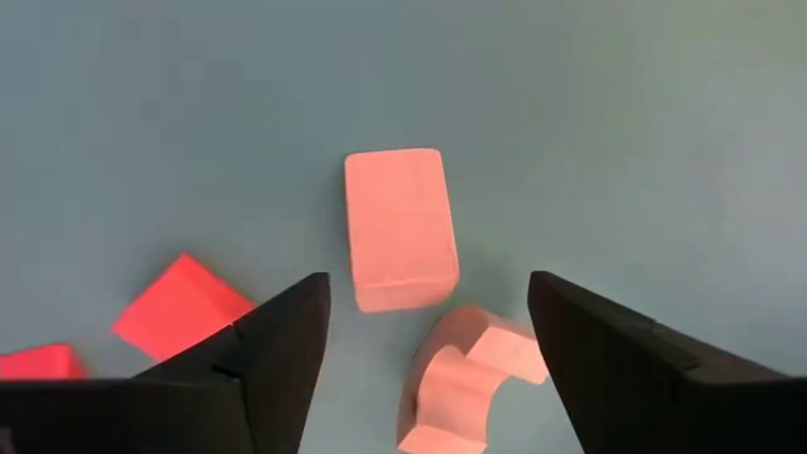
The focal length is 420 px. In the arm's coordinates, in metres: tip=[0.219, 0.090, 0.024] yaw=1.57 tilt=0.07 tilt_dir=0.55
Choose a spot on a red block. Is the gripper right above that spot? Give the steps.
Red block: pixel (174, 307)
Spot straight below the gripper: (434, 270)
Offset right in the image ≈ -0.083 m
Offset up in the image ≈ -0.016 m
Image right, in the arm's axes = (cos(yaw), sin(yaw)) = (cos(1.57), sin(1.57)) = (0.001, 1.000)
Image up, in the arm's axes = (-sin(yaw), cos(yaw)) = (-1.000, 0.001)
Move = offset right × image right + offset up × image up = -0.083 × (0.001, 1.000) + (-0.016) × (-1.000, 0.001) = (0.016, -0.083) m
New position = tip + move = (0.219, 0.090) + (0.016, -0.083) = (0.235, 0.007) m
Distance to move = √(0.016² + (-0.083)²) = 0.085 m
Lined up (within 0.02 m)? 0.085 ≥ 0.02, so no
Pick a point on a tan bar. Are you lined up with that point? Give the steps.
Tan bar: pixel (400, 246)
Spot straight below the gripper: (434, 270)
Offset right in the image ≈ -0.010 m
Offset up in the image ≈ 0.006 m
Image right, in the arm's axes = (cos(yaw), sin(yaw)) = (cos(1.57), sin(1.57)) = (0.001, 1.000)
Image up, in the arm's axes = (-sin(yaw), cos(yaw)) = (-1.000, 0.001)
Move = offset right × image right + offset up × image up = -0.010 × (0.001, 1.000) + 0.006 × (-1.000, 0.001) = (-0.006, -0.010) m
New position = tip + move = (0.219, 0.090) + (-0.006, -0.010) = (0.213, 0.080) m
Distance to move = √((-0.006)² + (-0.010)²) = 0.012 m
Lined up (within 0.02 m)? 0.012 < 0.02, so yes
